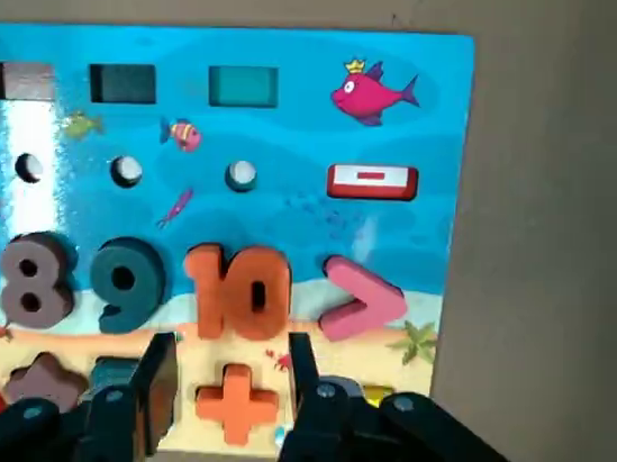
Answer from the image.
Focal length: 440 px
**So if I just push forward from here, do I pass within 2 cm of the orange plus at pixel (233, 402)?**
no

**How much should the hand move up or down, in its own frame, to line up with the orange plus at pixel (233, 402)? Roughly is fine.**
3 cm down

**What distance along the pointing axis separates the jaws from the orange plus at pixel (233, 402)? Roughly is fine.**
about 2 cm

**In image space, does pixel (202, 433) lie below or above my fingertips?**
below

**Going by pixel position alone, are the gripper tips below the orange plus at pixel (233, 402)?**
no

